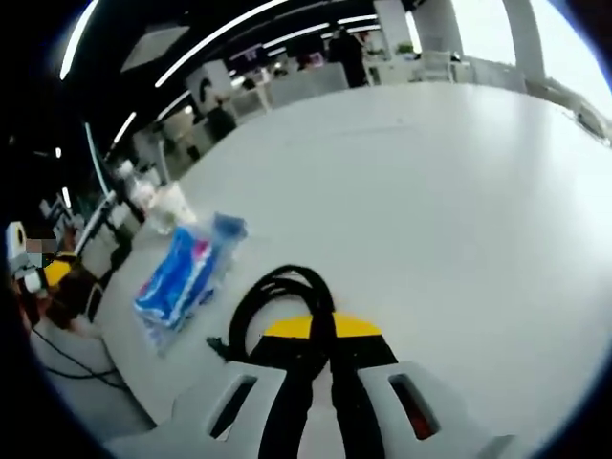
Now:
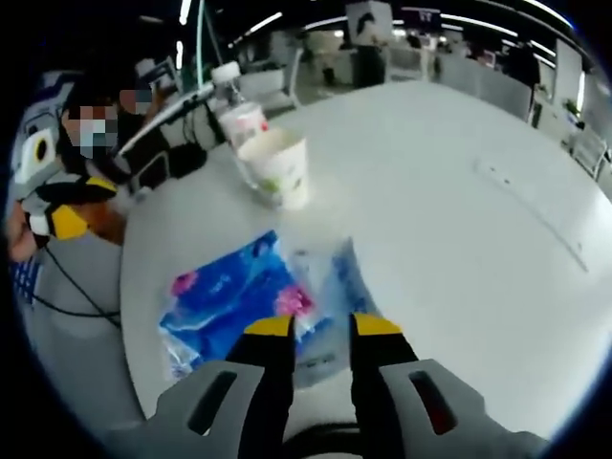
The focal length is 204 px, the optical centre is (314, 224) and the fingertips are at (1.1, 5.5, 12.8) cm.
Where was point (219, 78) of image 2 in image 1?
[124, 173]
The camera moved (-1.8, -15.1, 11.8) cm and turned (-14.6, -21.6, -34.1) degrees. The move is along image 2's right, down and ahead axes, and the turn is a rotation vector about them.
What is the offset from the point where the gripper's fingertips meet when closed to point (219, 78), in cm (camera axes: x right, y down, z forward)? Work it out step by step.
In image 1: (124, 173)
Lens distortion: too large to triangulate
Estimated depth ≈ 16.0 cm
Right of the camera ≈ -10.3 cm
Down from the camera ≈ -15.8 cm
Offset = (right, down, depth) − fingertips = (-10.3, -15.8, 16.0) − (1.1, 5.5, 12.8) = (-11.4, -21.3, 3.2) cm
Is that point where the fingertips would close? no
